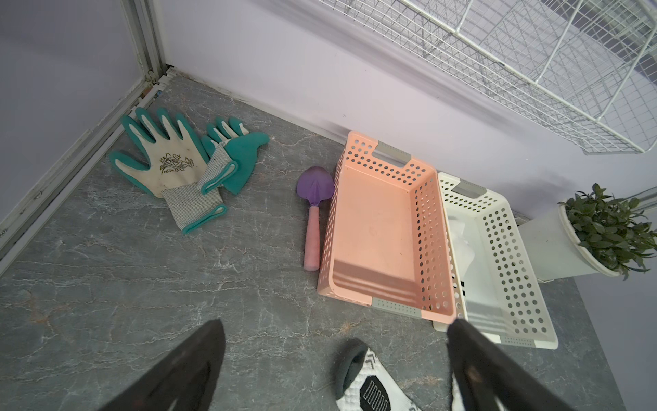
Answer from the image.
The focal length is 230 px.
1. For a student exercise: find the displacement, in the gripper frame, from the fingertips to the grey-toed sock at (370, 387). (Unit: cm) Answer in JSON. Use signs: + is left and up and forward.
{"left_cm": -5.4, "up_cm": -26.8, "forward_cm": 11.3}
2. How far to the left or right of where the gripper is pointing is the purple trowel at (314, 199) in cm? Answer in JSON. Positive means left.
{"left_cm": 2.9}
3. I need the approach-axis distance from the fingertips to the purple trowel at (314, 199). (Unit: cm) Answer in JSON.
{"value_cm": 31.5}
